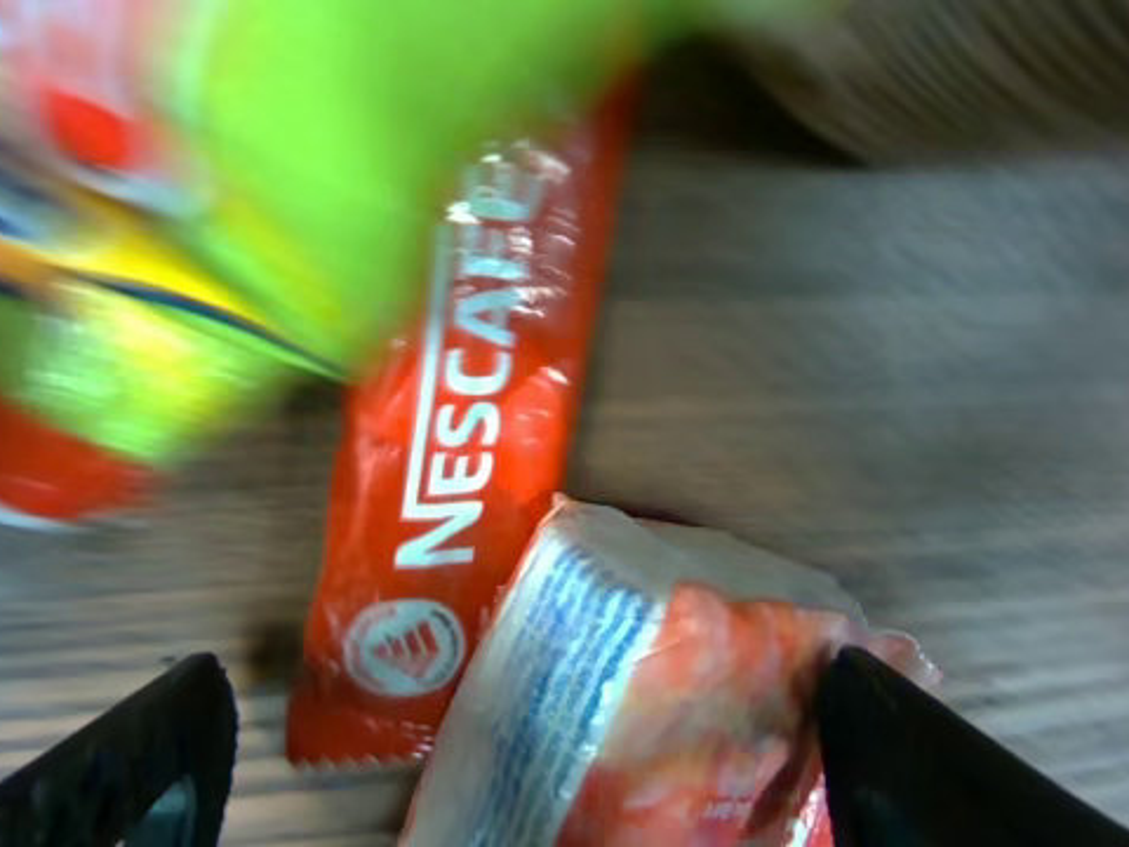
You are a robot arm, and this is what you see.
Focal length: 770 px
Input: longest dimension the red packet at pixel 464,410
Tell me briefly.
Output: close to 8.1 cm
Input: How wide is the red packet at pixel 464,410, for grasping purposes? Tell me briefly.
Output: roughly 2.8 cm
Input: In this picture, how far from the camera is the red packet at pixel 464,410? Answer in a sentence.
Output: It's about 9.3 cm away.
